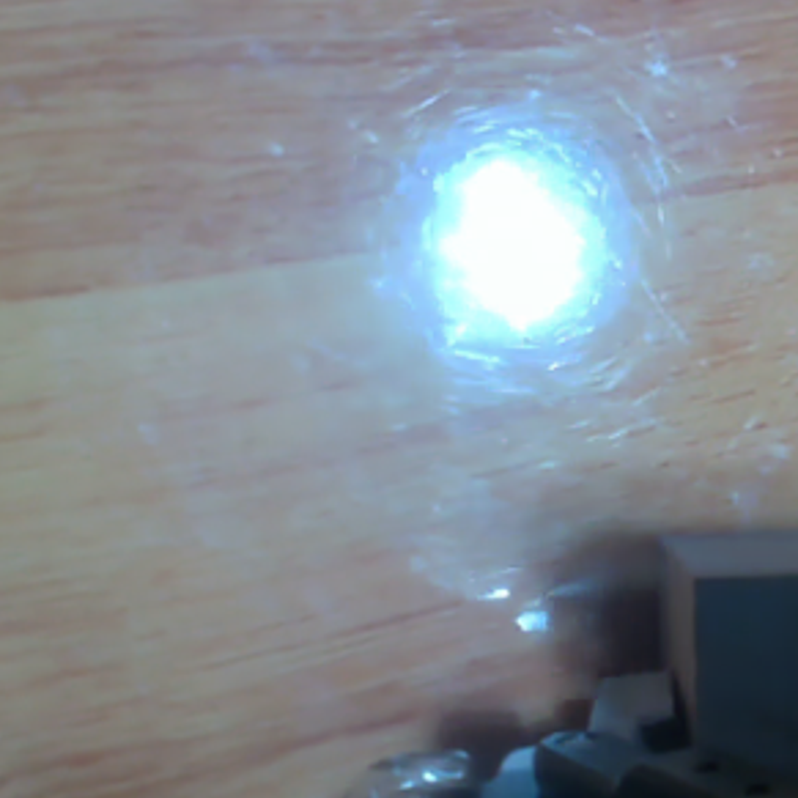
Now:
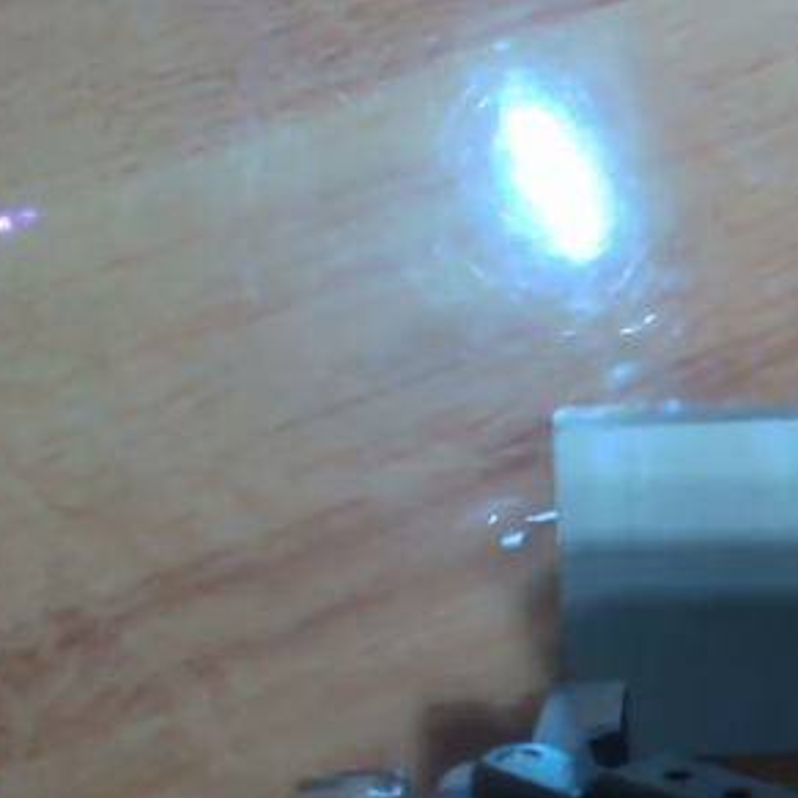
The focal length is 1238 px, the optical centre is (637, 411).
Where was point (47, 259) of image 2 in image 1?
out of view
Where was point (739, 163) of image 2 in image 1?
[201, 517]
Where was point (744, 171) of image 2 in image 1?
[206, 529]
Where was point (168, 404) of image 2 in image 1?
out of view
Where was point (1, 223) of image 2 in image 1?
out of view
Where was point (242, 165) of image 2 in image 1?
out of view
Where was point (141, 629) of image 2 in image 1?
out of view
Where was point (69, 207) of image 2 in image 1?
out of view
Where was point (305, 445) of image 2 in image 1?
out of view
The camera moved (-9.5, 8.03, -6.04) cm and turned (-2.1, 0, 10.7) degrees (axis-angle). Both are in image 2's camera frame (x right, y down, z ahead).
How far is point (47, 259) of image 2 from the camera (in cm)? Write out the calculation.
Match in image 1: out of view, so can't triangulate
Depth ~ 26.9 cm
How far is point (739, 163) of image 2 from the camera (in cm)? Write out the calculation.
Match in image 1: (201, 517)
Lens distortion: small
Corrected for the turn = (201, 517) rotated by (2.1, 0, -10.7) degrees = (226, 550)
Parallax in x = 226 - 739 = -513 px
Pixels from centre = 226 - 637 = -411 px
Depth = (focal length * move right - pixels from centre * move ahead) / parallax = (1238 * (-9.5) - (-411) * (-6.04)) / (-513) = (-11761 - 2482.44) / (-513) = -14243.44 / (-513) = 27.8 cm
